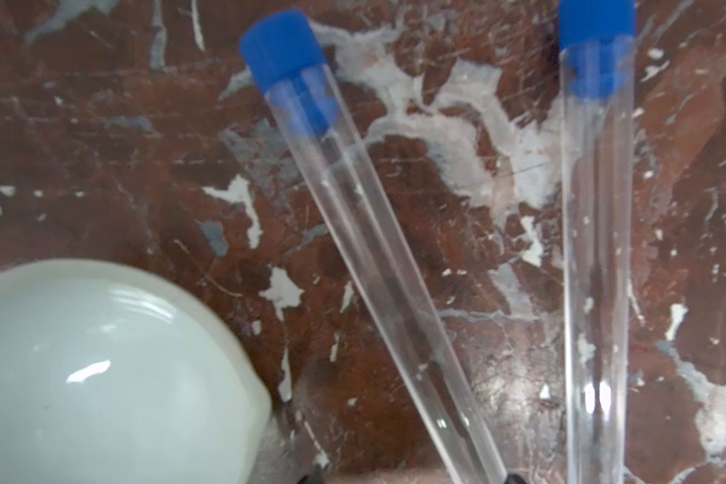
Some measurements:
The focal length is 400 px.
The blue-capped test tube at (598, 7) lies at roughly 84 millimeters from the camera.
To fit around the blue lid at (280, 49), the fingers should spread 15 millimeters.
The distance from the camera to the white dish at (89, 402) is 88 millimeters.
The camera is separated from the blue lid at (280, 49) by 82 millimeters.
